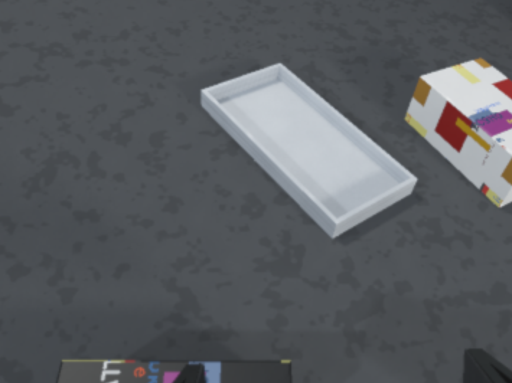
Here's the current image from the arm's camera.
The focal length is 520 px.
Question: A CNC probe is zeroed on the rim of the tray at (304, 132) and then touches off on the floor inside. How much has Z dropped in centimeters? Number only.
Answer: 0.8

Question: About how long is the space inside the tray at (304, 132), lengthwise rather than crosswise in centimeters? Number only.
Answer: 10.4

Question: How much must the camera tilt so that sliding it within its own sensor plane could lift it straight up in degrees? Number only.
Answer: 46

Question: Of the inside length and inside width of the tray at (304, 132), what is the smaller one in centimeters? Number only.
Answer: 4.8

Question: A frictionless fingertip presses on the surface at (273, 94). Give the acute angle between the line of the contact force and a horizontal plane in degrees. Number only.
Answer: 90

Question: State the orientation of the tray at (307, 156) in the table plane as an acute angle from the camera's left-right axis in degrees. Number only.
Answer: 54

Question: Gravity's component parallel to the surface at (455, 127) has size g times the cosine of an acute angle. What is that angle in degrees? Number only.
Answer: 0

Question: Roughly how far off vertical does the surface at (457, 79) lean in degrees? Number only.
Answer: 90

